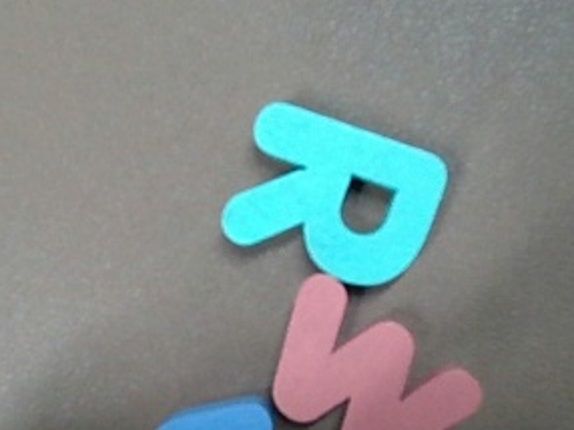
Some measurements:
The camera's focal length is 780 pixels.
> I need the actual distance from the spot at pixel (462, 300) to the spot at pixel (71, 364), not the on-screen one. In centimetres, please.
7.3 cm.
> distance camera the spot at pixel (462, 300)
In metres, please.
0.139 m.
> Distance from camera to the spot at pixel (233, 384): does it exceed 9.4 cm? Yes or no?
Yes.
